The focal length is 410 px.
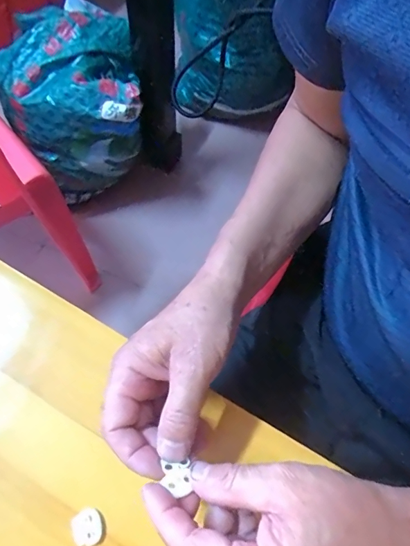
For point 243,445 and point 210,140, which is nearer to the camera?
point 243,445

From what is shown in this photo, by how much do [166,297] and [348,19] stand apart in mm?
843

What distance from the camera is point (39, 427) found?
1.022 feet

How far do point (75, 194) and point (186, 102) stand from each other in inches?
14.34

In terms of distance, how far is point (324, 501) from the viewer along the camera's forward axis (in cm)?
20.5

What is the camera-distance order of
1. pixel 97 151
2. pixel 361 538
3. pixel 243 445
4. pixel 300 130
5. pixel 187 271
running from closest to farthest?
1. pixel 361 538
2. pixel 243 445
3. pixel 300 130
4. pixel 97 151
5. pixel 187 271

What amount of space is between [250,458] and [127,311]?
654mm

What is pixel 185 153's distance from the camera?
103.4cm

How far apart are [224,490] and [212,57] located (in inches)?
37.50

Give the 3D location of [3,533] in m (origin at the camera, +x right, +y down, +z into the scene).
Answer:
(-0.139, 0.180, 0.281)

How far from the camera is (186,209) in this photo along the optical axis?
1.059 meters

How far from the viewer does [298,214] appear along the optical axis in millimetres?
348

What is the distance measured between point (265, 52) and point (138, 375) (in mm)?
882

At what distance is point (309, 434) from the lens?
0.426 m

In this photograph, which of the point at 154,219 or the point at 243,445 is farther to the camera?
the point at 154,219

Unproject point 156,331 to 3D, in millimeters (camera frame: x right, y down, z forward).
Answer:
(-32, 39, 272)

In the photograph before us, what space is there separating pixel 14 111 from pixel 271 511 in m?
0.798

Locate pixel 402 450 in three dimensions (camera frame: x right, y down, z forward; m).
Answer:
(0.187, 0.168, 0.383)

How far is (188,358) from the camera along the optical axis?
0.258 m

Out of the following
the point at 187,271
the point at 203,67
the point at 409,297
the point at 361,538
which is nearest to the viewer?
the point at 361,538

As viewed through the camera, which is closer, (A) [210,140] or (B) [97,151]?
(B) [97,151]

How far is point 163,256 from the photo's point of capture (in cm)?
103.8

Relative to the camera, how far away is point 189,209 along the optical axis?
1.063 m
